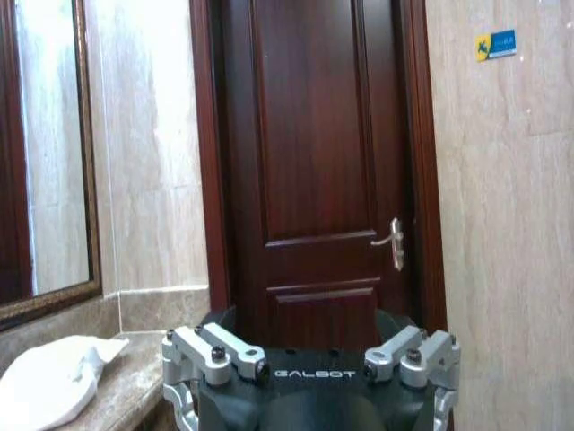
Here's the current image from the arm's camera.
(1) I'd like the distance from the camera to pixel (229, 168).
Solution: approx. 116.5 centimetres
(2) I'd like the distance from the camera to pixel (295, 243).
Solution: approx. 116.2 centimetres
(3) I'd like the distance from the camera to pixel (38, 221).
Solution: approx. 118.0 centimetres
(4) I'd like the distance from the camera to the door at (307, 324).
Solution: approx. 116.2 centimetres
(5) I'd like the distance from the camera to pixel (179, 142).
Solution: approx. 112.9 centimetres
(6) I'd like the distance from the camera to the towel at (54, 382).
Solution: approx. 66.1 centimetres
